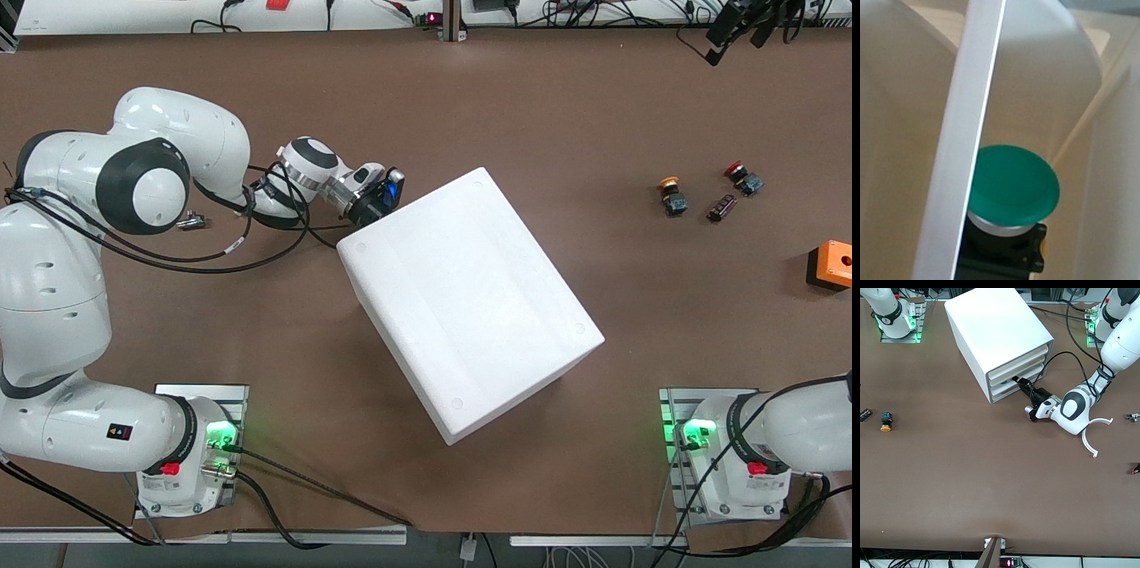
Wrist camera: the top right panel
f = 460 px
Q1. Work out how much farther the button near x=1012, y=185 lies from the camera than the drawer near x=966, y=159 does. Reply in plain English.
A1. 3.7 centimetres behind.

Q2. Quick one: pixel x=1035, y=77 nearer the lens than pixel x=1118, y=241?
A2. No.

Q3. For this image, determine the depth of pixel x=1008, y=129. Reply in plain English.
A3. It's roughly 25.1 centimetres from the lens.

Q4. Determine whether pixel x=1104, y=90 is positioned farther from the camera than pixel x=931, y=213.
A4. Yes.

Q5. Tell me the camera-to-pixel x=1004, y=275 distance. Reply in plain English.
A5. That's 19.3 centimetres.

